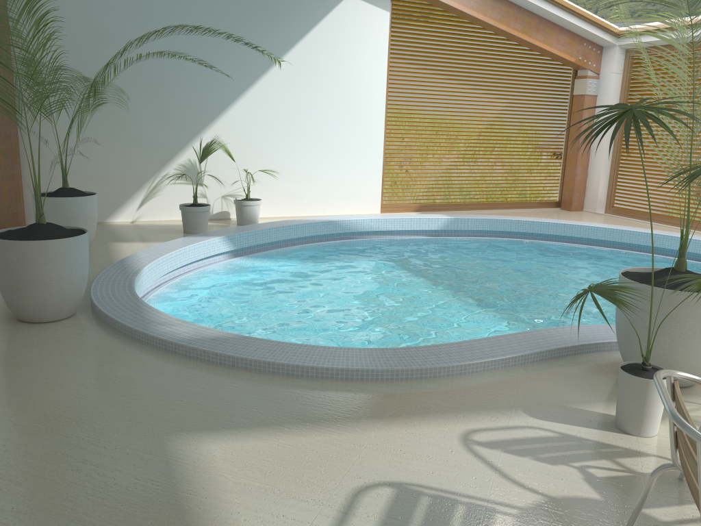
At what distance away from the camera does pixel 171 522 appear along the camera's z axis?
2.34 meters

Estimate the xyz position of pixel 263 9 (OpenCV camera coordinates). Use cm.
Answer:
(-127, -371, 890)

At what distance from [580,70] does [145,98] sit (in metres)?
7.86

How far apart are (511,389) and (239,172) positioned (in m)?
6.59

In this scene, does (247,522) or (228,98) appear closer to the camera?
(247,522)

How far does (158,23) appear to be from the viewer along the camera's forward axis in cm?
837

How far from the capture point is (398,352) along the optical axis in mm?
3957

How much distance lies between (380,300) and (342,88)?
15.2 ft

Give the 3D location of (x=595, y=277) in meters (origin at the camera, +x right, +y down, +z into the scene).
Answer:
(3.07, 0.18, 7.62)

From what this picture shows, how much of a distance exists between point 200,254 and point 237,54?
339 centimetres

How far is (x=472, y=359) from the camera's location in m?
3.87

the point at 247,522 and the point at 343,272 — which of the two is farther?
the point at 343,272

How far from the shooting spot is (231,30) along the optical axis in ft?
28.8

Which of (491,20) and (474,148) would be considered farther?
(474,148)

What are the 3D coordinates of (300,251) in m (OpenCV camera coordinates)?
(-0.70, -0.16, 8.50)

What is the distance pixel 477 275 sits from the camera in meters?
7.50

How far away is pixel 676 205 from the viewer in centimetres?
1060

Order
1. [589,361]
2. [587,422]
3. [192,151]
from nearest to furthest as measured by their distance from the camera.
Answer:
1. [587,422]
2. [589,361]
3. [192,151]

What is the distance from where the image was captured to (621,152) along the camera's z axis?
37.3 ft

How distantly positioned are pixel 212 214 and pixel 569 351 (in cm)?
636

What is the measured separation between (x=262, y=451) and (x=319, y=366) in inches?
34.9

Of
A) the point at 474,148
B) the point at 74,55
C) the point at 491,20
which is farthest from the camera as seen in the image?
the point at 474,148

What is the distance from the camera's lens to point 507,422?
3232mm
